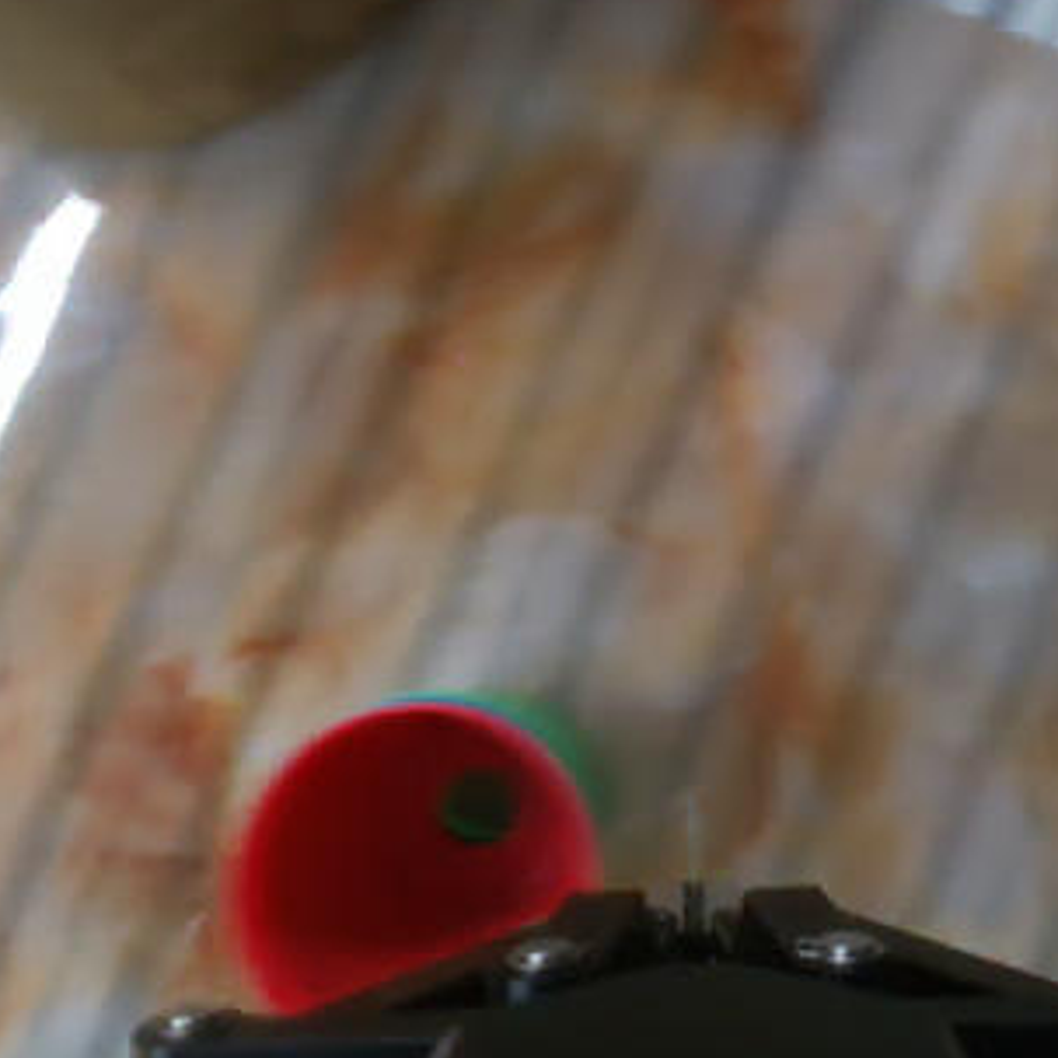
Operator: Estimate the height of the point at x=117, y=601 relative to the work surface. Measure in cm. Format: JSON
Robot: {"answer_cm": 0.0}
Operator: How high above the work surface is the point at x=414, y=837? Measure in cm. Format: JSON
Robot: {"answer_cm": 2.1}
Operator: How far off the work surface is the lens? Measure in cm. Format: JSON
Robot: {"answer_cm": 44.8}
